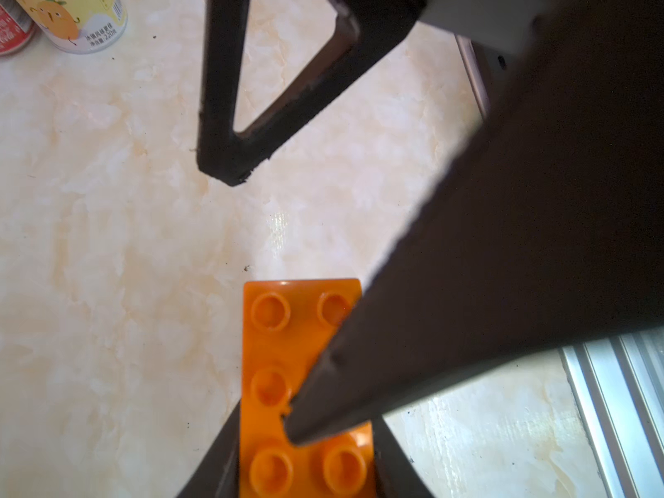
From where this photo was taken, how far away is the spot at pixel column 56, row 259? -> ~19.2 cm
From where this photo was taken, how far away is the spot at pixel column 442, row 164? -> ~25.2 cm
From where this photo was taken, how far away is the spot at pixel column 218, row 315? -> ~19.8 cm
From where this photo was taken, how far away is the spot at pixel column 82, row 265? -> ~19.4 cm
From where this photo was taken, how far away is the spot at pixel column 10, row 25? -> ~21.0 cm
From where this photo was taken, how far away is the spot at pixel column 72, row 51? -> ~23.2 cm
